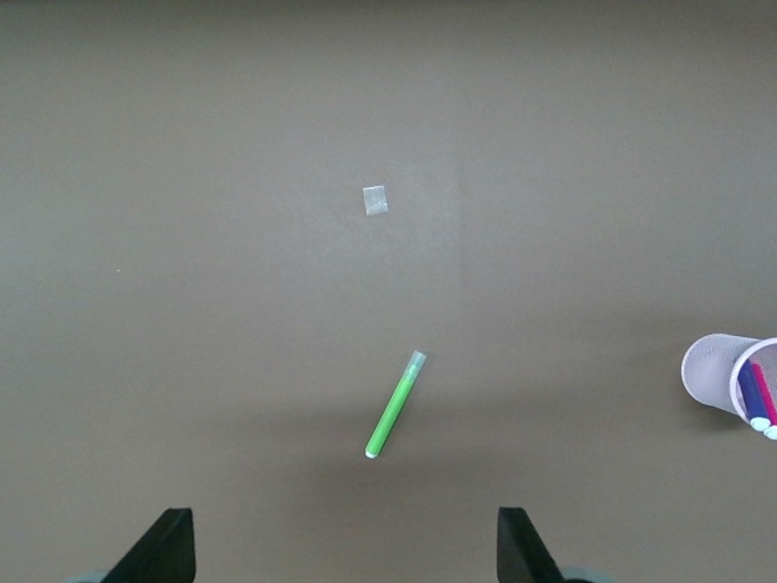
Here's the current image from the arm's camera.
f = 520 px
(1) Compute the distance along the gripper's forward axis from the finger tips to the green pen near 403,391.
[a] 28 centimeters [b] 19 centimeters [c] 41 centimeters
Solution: c
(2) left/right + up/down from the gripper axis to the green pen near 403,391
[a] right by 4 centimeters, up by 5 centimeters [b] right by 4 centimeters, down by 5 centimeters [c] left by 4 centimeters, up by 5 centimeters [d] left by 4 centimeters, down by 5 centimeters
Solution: b
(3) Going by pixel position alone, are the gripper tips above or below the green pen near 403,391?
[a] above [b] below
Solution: b
